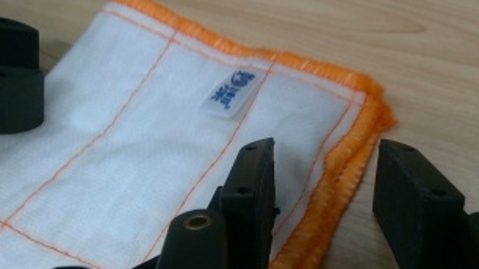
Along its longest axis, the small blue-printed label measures 0.9 in.
